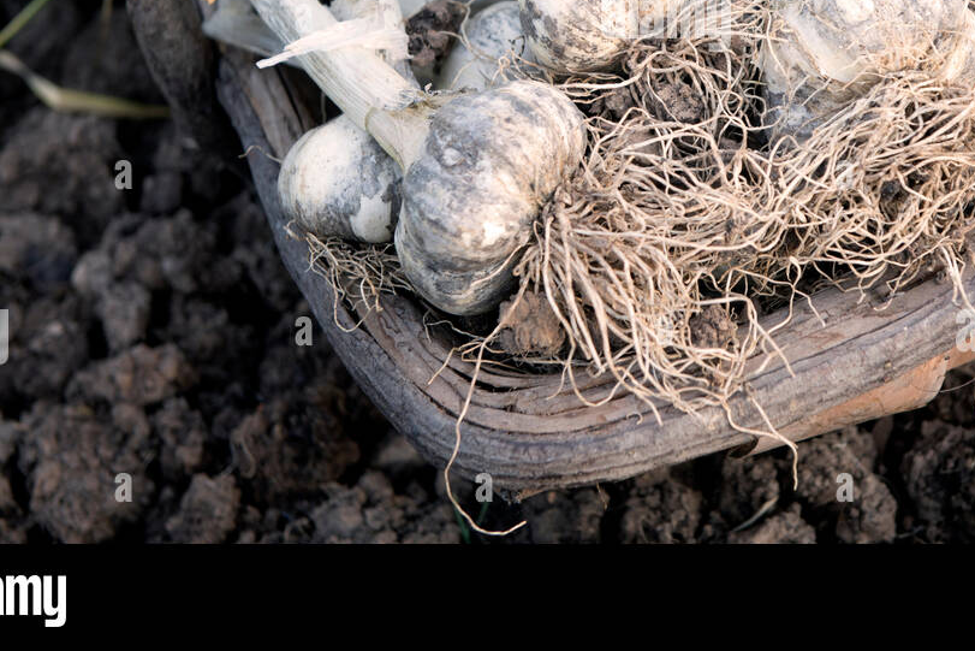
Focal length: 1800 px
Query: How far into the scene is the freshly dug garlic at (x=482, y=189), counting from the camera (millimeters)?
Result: 431 mm
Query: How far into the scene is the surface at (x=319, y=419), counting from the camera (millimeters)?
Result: 529 mm
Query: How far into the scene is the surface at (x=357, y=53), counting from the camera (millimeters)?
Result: 485 mm
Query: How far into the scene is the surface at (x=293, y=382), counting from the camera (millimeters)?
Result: 545 mm
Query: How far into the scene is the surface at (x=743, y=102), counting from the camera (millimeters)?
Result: 477 mm
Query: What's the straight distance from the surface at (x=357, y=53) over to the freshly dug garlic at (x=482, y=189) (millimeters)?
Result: 75 mm
